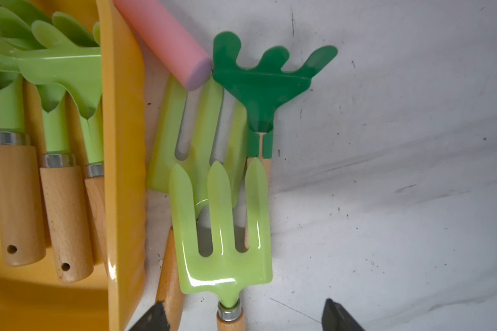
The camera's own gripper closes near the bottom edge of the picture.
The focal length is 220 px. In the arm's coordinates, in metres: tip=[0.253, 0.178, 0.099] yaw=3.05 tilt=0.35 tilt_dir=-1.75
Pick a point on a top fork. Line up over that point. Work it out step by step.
Top fork: at (223, 252)
Where the gripper would land: (246, 252)
Offset right in the picture ≈ -0.016 m
Offset up in the picture ≈ 0.001 m
Picture right, in the arm's axes = (cos(yaw), sin(yaw)) = (cos(3.05), sin(3.05)) = (-0.996, 0.091)
Picture up, in the arm's axes = (-sin(yaw), cos(yaw)) = (-0.091, -0.996)
Move = offset right · picture right + offset up · picture up = -0.016 · (-0.996, 0.091) + 0.001 · (-0.091, -0.996) = (0.016, -0.002) m
New position = tip + move = (0.253, 0.178) + (0.016, -0.002) = (0.269, 0.176) m
Distance to move = √(0.016² + (-0.002)²) = 0.016 m
Lined up before moving (within 0.02 m)? 0.016 < 0.02, so yes
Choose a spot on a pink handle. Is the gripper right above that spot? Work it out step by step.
Pink handle: at (162, 39)
Where the gripper would land: (246, 252)
Offset right in the picture ≈ -0.053 m
Offset up in the picture ≈ 0.133 m
Picture right, in the arm's axes = (cos(yaw), sin(yaw)) = (cos(3.05), sin(3.05)) = (-0.996, 0.091)
Picture up, in the arm's axes = (-sin(yaw), cos(yaw)) = (-0.091, -0.996)
Move = offset right · picture right + offset up · picture up = -0.053 · (-0.996, 0.091) + 0.133 · (-0.091, -0.996) = (0.041, -0.137) m
New position = tip + move = (0.253, 0.178) + (0.041, -0.137) = (0.294, 0.041) m
Distance to move = √(0.041² + (-0.137)²) = 0.143 m
Lined up (within 0.02 m)? 0.143 ≥ 0.02, so no
